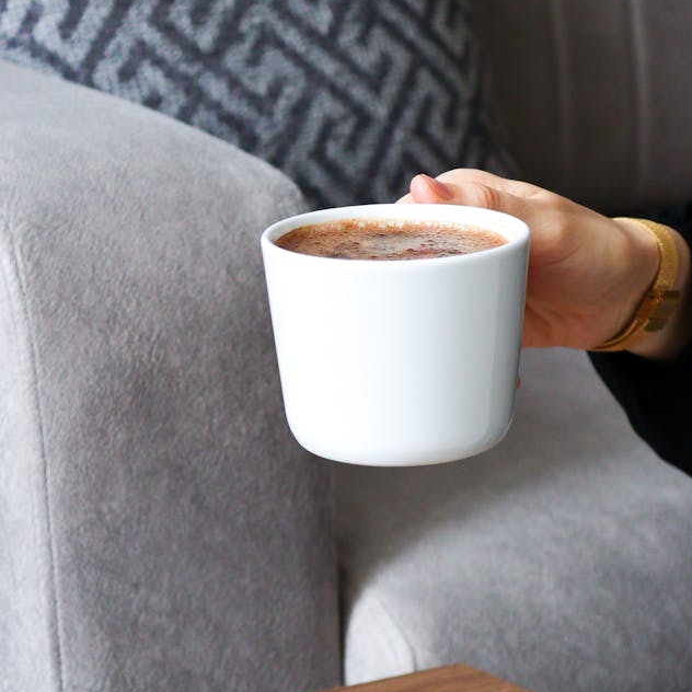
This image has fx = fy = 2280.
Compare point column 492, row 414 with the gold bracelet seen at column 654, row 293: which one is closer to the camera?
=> point column 492, row 414
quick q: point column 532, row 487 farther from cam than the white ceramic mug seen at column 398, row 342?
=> Yes.
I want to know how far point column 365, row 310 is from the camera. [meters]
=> 0.727
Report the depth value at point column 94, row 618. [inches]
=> 40.0
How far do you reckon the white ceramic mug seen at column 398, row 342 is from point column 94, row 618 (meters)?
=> 0.329
